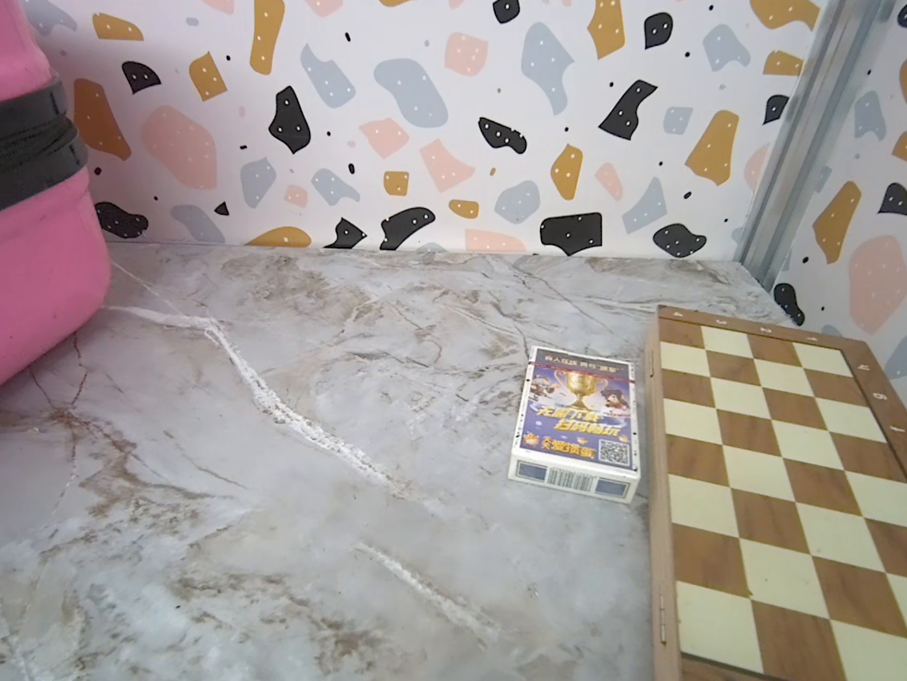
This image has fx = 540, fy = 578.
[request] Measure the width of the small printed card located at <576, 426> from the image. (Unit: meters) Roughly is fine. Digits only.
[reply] 0.06
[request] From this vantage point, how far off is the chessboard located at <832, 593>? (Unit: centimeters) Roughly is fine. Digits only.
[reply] 19
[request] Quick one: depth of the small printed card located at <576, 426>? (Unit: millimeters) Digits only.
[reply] 264
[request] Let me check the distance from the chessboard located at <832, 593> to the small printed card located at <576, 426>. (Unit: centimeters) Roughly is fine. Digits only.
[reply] 12
